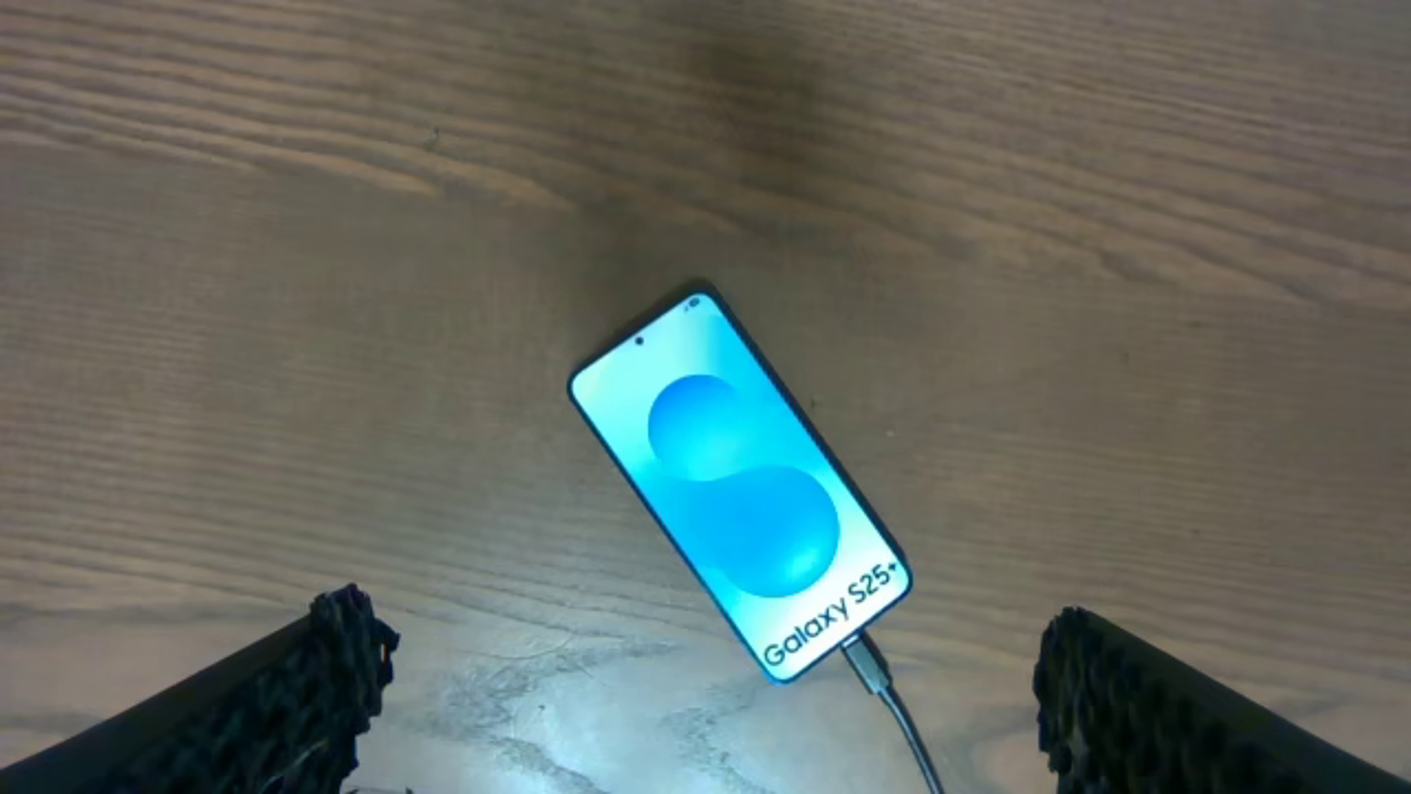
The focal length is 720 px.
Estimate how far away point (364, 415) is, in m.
0.30
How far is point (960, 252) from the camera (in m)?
0.33
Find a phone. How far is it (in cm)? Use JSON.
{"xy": [741, 484], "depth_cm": 29.9}
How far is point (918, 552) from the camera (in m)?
0.31
